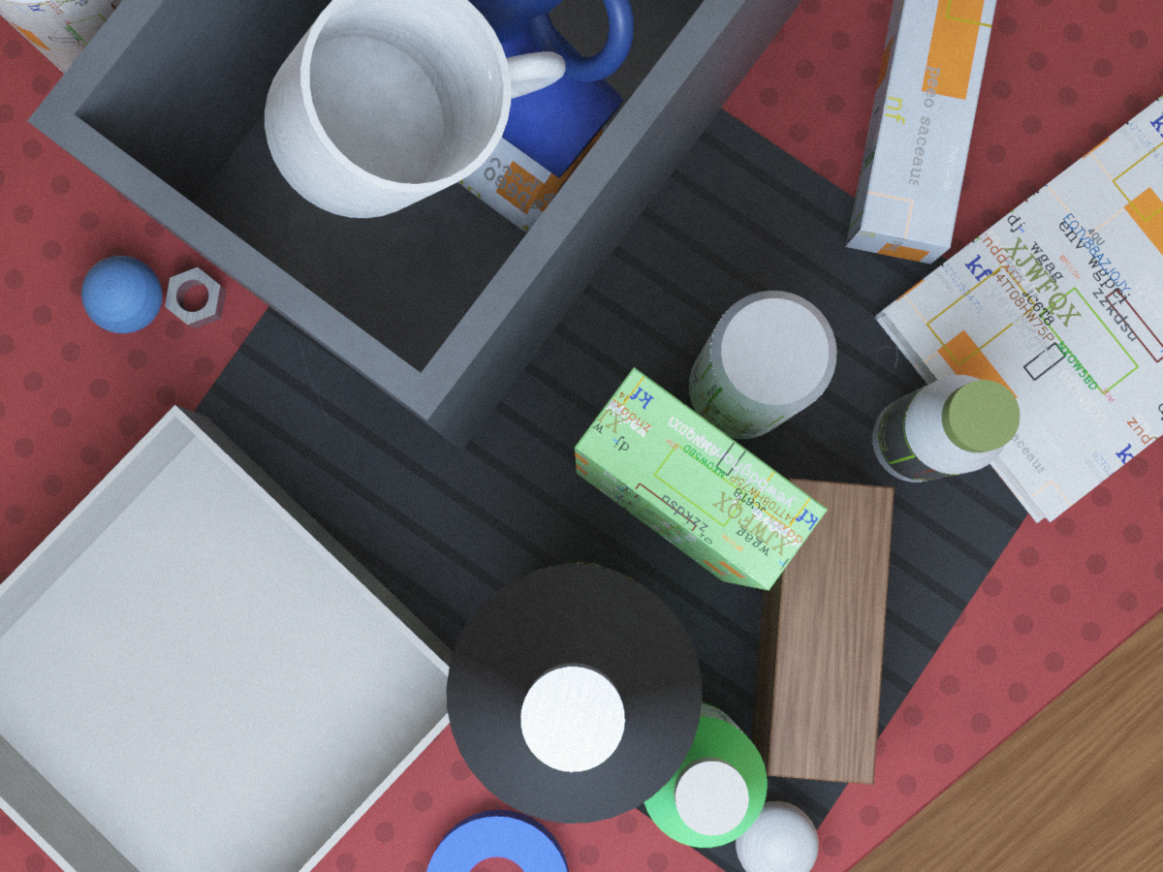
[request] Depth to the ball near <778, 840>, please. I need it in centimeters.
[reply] 68.9
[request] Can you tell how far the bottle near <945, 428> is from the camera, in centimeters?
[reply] 62.5
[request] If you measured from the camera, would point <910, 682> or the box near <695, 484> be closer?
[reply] box near <695, 484>
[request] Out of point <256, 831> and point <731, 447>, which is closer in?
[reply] point <731, 447>
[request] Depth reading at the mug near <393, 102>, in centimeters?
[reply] 63.0
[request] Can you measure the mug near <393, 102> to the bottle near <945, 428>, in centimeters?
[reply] 27.5
